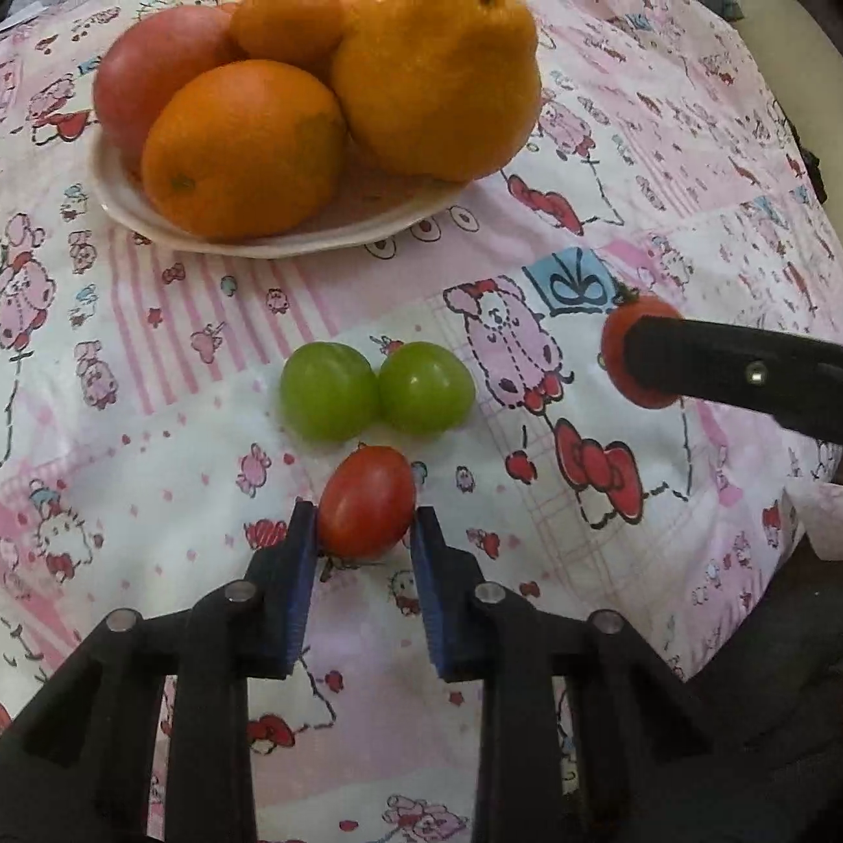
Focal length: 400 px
Quick one: depth of the pale plate at (376,206)? Roughly is fine. -> 14 centimeters.
How wide must the gripper open to fit around the small red tomato at (368,498)? Roughly is fine. -> 3 centimeters.
